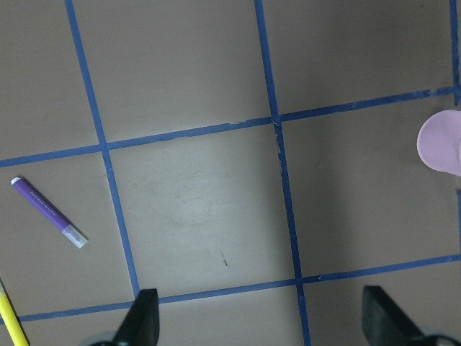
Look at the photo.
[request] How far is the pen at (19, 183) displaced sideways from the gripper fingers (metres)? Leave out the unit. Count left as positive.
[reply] 0.312
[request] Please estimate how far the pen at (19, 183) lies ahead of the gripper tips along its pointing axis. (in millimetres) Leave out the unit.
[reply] 306
